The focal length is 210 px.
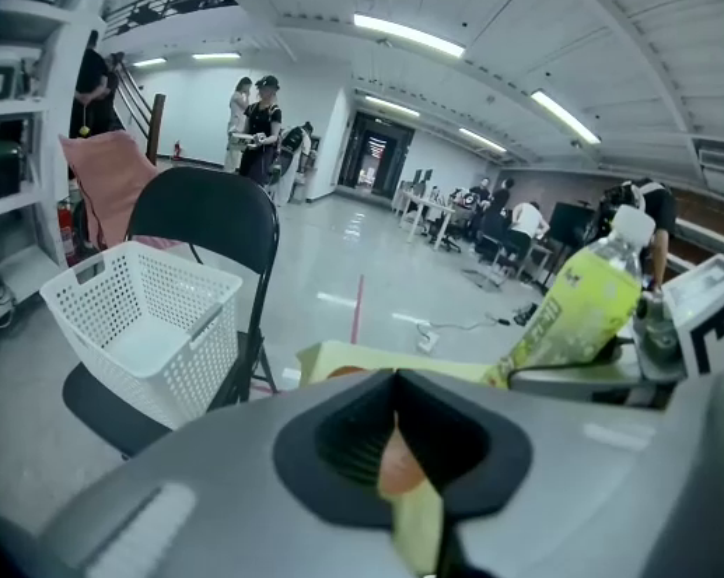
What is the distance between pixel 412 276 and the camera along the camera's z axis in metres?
2.172

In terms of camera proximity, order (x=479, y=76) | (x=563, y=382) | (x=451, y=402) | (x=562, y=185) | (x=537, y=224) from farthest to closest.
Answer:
(x=562, y=185) → (x=537, y=224) → (x=479, y=76) → (x=563, y=382) → (x=451, y=402)

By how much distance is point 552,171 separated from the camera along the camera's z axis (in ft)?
10.052

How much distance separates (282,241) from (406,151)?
398.7 cm

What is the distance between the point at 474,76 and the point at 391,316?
326.1 centimetres

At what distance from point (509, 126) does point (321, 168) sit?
156.38 inches

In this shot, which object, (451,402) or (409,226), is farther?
(409,226)

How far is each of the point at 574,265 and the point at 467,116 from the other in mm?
5346

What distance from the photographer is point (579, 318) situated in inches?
3.69

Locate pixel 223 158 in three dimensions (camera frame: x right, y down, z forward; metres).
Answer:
(-2.854, -2.481, 3.424)

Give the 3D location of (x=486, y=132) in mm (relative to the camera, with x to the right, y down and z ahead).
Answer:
(2720, -3502, 3434)

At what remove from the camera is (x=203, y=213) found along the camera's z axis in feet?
1.384

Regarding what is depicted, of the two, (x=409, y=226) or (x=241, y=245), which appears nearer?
(x=241, y=245)

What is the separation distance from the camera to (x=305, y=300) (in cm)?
141.2

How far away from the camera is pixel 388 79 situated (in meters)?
2.900

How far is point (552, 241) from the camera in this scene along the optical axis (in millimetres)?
2970

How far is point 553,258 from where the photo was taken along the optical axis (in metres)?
2.917

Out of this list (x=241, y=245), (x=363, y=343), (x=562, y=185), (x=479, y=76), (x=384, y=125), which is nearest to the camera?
(x=241, y=245)

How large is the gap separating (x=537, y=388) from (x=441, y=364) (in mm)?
501

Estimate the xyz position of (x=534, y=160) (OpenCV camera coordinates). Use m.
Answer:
(4.106, -3.068, 3.495)

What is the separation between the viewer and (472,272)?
2834 millimetres

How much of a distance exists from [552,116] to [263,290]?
411.4 cm

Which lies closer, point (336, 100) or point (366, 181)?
point (336, 100)
